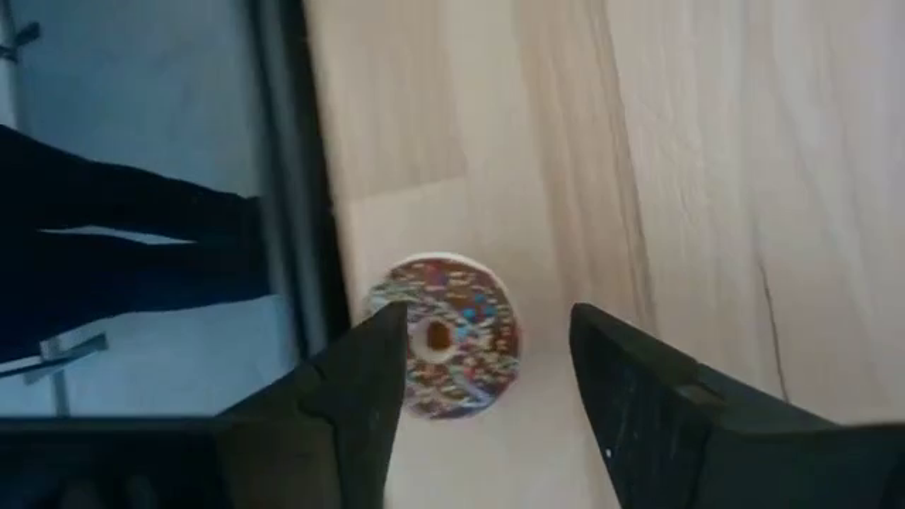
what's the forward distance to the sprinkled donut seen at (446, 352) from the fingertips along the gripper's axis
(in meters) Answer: That'd be 0.015 meters.
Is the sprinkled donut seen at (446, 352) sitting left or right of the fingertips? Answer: I'm going with left.
